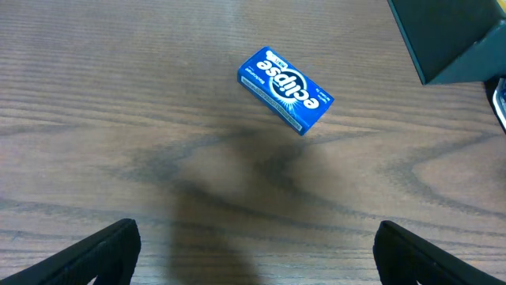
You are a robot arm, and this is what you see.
Prompt: Would you mind estimating how wide the blue Eclipse gum box is?
Response: 4.0 cm.

Prompt: how far away is the blue Eclipse gum box from the camera in this shot
Response: 20.9 cm.

Prompt: Work out how long the blue Eclipse gum box is.
Response: 7.6 cm.

